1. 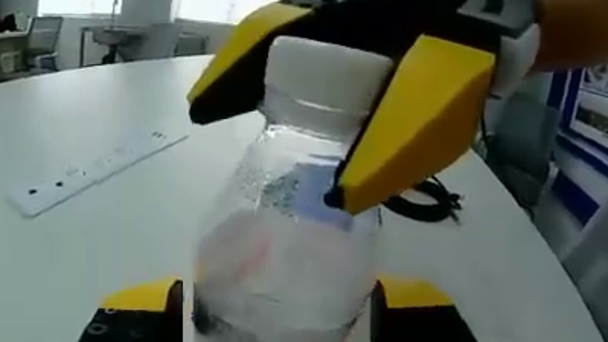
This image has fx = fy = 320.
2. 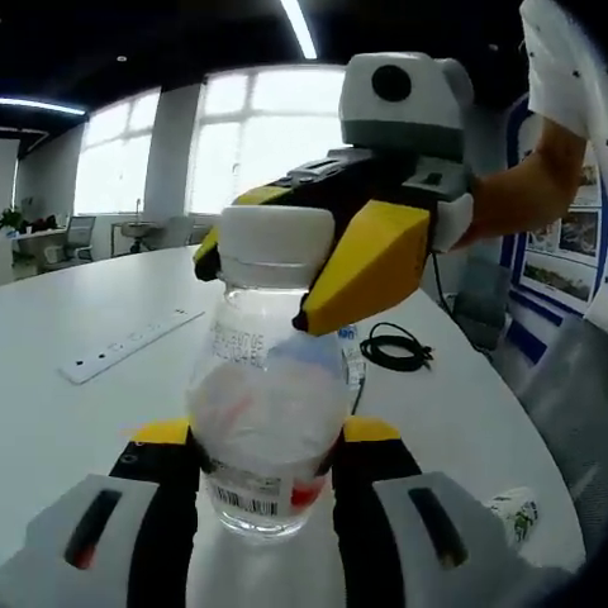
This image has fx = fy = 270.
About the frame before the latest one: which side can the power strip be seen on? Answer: left
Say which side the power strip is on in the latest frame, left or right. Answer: left
